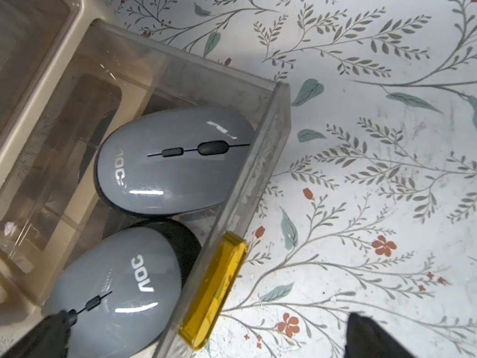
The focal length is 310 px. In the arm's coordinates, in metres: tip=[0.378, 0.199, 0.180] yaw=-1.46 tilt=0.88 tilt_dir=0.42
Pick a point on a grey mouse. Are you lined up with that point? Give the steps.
Grey mouse: at (169, 161)
Spot straight below the gripper: (285, 302)
Gap right in the picture ≈ -0.052 m
Gap up in the picture ≈ 0.080 m
Picture right, in the arm's axes = (cos(yaw), sin(yaw)) = (cos(-1.46), sin(-1.46)) = (0.111, -0.994)
Picture up, in the arm's axes = (-sin(yaw), cos(yaw)) = (0.994, 0.111)
Move = gap right × picture right + gap up × picture up = -0.052 × (0.111, -0.994) + 0.080 × (0.994, 0.111) = (0.074, 0.061) m
Goal = tip + move = (0.378, 0.199) + (0.074, 0.061) = (0.452, 0.260) m
Distance to move = √(0.074² + 0.061²) = 0.096 m
Lined up (within 0.02 m)? 0.096 ≥ 0.02, so no
